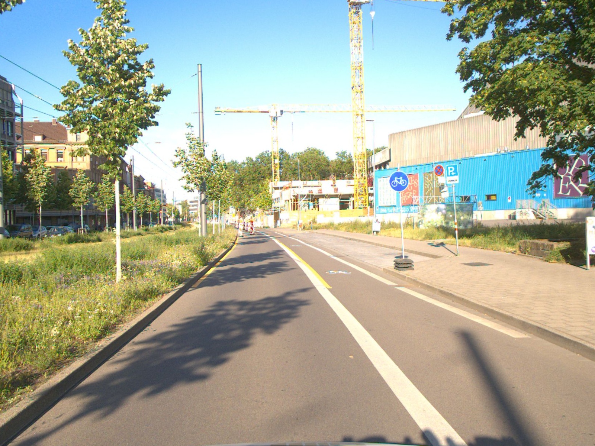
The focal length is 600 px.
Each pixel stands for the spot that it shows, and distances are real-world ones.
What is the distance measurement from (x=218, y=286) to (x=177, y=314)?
3962mm

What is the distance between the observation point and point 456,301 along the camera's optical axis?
11.7 meters

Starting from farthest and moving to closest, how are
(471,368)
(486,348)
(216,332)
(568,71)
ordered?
(568,71)
(216,332)
(486,348)
(471,368)

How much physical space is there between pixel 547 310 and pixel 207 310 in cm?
543

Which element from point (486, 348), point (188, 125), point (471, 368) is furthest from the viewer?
point (188, 125)

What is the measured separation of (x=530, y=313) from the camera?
9.13 meters

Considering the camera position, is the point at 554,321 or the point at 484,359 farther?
the point at 554,321

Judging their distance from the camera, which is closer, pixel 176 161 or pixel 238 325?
pixel 238 325

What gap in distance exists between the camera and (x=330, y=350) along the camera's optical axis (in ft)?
23.4

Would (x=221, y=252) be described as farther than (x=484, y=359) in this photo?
Yes

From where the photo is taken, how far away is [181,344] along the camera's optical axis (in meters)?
7.39

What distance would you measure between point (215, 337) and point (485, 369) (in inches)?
133

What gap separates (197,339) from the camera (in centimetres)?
766

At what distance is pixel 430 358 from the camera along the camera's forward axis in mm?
6691

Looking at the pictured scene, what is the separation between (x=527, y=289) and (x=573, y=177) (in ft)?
28.9

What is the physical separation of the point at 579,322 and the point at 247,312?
5.01 meters

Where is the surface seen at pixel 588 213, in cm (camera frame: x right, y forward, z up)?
(722, 1505, 23)

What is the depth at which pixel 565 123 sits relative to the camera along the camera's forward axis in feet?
60.6

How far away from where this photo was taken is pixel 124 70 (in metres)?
13.2

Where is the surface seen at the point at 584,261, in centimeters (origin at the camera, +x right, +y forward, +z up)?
(767, 1620, -99)

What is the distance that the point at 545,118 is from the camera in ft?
62.1

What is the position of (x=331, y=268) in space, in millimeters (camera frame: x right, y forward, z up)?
(1099, 19342, -1382)

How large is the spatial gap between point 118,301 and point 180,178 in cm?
2258
